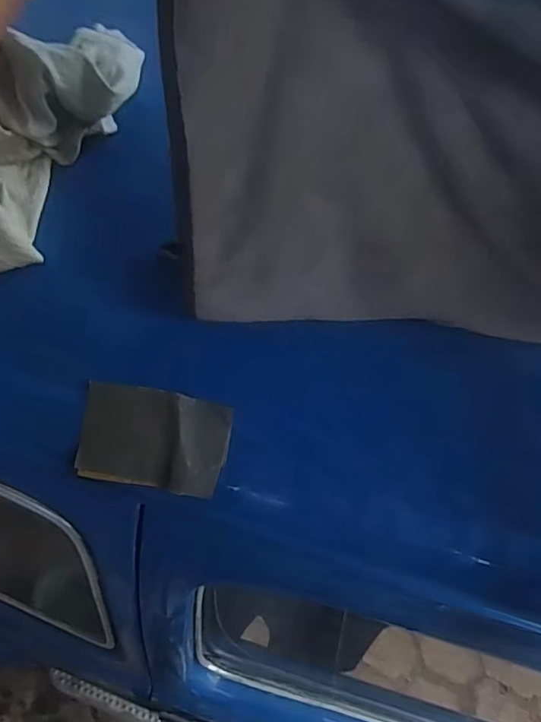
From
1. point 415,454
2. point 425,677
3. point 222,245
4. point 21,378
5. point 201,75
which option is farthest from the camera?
point 425,677

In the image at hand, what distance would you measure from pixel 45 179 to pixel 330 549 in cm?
35.2

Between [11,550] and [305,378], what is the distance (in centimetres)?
172.8

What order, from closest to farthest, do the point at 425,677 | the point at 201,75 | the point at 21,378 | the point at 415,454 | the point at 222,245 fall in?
1. the point at 201,75
2. the point at 222,245
3. the point at 415,454
4. the point at 21,378
5. the point at 425,677

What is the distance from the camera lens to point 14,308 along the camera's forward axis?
41.8 cm

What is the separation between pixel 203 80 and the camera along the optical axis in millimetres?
286

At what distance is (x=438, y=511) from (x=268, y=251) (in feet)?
0.677

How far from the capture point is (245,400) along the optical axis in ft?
1.245

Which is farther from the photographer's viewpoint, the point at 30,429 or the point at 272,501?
the point at 30,429

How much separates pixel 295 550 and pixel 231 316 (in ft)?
0.566

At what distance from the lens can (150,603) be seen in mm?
445

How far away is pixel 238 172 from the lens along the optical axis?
0.308 m

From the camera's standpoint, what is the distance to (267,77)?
0.951ft

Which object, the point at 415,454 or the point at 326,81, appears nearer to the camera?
the point at 326,81

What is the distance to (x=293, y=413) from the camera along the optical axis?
386mm

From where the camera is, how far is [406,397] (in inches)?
14.91

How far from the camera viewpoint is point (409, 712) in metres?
0.590

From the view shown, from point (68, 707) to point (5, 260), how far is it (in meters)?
1.368

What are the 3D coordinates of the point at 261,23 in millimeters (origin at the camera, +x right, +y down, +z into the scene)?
(-5, -154, 278)

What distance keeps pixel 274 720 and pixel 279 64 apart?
0.690m

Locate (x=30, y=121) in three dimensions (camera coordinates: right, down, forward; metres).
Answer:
(-0.172, -0.165, 0.406)

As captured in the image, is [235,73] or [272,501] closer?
[235,73]

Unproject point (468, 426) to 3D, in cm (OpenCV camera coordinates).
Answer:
(13.6, 4.8, 36.7)
